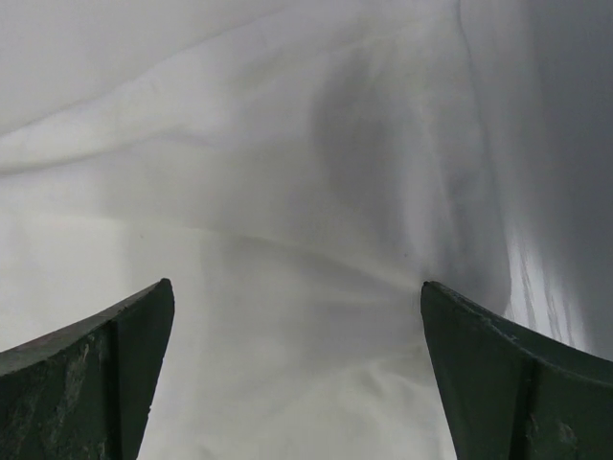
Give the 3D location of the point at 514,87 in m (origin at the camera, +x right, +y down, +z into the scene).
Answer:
(0.069, -0.047, 0.137)

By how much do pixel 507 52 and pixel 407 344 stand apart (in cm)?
10.8

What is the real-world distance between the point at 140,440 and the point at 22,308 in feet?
0.430

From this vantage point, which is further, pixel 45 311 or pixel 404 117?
pixel 45 311

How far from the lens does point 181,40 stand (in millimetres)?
165

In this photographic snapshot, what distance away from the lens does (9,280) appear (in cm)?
20.6

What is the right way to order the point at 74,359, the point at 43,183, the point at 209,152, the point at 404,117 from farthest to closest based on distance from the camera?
the point at 43,183 → the point at 209,152 → the point at 404,117 → the point at 74,359

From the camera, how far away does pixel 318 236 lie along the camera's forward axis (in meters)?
0.161

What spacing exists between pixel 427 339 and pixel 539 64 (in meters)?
0.099

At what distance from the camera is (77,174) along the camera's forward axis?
187 mm

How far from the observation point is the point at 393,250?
154 millimetres

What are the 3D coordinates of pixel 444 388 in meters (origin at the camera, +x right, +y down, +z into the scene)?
(0.042, 0.048, 0.125)

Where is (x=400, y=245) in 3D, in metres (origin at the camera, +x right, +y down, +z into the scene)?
(0.035, 0.006, 0.153)

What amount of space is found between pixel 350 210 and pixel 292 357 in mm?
65

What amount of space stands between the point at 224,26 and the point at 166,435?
0.182m

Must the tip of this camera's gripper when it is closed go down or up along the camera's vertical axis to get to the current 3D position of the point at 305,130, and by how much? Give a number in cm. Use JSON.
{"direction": "up", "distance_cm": 5.9}

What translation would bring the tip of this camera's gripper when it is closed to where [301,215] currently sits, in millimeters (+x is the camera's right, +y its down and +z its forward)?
(1, -27, 13)

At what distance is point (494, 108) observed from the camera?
139mm

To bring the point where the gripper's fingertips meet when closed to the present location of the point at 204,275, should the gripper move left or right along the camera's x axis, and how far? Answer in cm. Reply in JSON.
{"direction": "left", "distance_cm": 4.0}

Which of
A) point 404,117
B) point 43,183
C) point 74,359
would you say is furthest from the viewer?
point 43,183

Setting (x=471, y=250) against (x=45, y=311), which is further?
(x=45, y=311)

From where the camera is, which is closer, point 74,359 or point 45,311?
point 74,359

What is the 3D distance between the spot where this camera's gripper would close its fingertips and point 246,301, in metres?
0.033

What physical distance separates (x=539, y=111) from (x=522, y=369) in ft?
0.304

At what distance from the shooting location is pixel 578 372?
0.071 metres

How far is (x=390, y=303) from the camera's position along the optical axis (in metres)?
0.157

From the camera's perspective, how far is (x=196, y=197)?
0.565 feet
